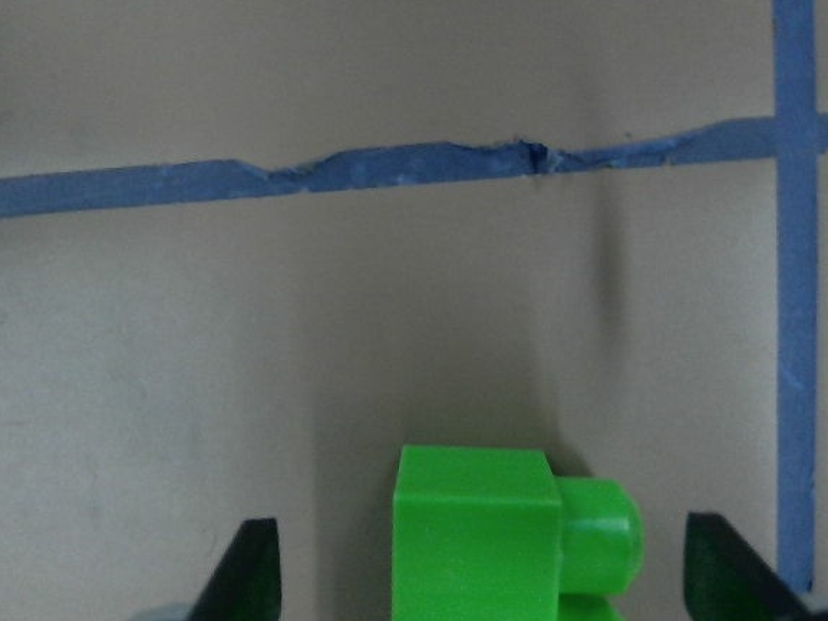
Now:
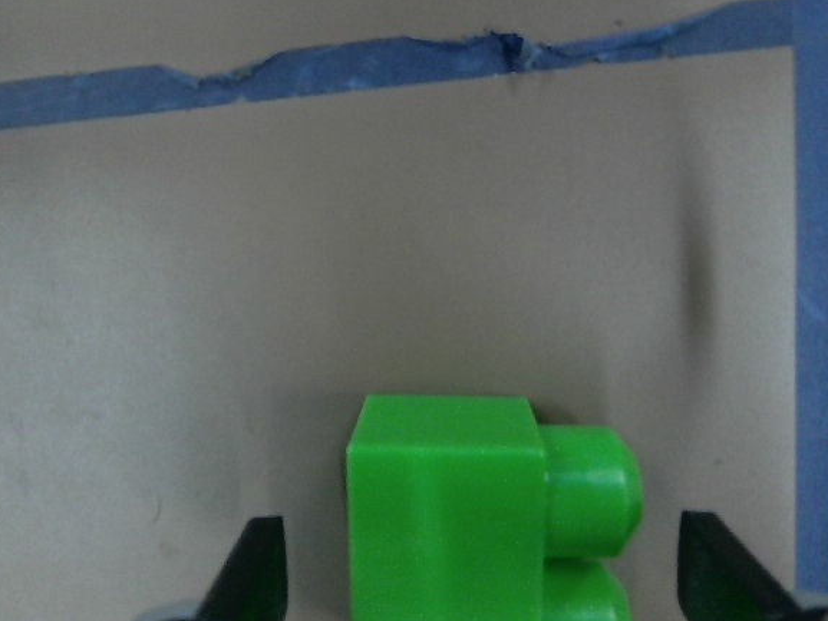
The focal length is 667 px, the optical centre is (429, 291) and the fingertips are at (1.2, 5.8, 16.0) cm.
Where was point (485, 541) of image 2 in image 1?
[509, 578]
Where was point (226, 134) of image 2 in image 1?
[290, 218]
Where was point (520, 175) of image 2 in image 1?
[541, 260]
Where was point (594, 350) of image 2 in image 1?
[602, 410]
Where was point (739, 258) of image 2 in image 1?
[729, 335]
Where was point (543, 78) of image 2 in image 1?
[563, 179]
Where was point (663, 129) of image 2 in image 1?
[664, 225]
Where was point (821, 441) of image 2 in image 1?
[799, 494]
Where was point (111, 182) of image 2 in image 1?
[188, 257]
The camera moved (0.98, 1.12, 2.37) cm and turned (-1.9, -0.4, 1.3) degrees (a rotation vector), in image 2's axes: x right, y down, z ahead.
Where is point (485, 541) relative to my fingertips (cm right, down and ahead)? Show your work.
Match in image 1: (509, 578)
Lens distortion: small
Corrected for the turn = (509, 578) rotated by (1.9, 0.4, -1.3) degrees = (519, 550)
Parallax in x = 519 - 485 = 34 px
Pixels from centre = 519 - 429 = 90 px
Depth = (focal length × move right - pixels from centre × move ahead) / parallax = (667 × 0.98 - 90 × 2.37) / 34 = (653.66 - 213.3) / 34 = 440.36 / 34 = 13.0 cm
Right of the camera = (x - centre x) × depth / focal length = (485 - 429) × 13.0 / 667 = 1.1 cm
Down from the camera = (y - centre y) × depth / focal length = (541 - 291) × 13.0 / 667 = 4.9 cm
From the fingertips = (right, down, depth) - fingertips = (1.1, 4.9, 13.0) - (1.2, 5.8, 16.0) = (-0.1, -0.9, -3.0) cm
Between the fingers? maybe
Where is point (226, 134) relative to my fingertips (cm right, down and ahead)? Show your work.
Match in image 1: (290, 218)
Lens distortion: small
Corrected for the turn = (290, 218) rotated by (1.9, 0.4, -1.3) degrees = (292, 199)
Parallax in x = 292 - 226 = 66 px
Pixels from centre = 292 - 429 = -137 px
Depth = (focal length × move right - pixels from centre × move ahead) / parallax = (667 × 0.98 - (-137) × 2.37) / 66 = (653.66 - (-324.69)) / 66 = 978.35 / 66 = 14.8 cm
Right of the camera = (x - centre x) × depth / focal length = (226 - 429) × 14.8 / 667 = -4.5 cm
Down from the camera = (y - centre y) × depth / focal length = (134 - 291) × 14.8 / 667 = -3.5 cm
From the fingertips = (right, down, depth) - fingertips = (-4.5, -3.5, 14.8) - (1.2, 5.8, 16.0) = (-5.7, -9.3, -1.2) cm
Between the fingers? no
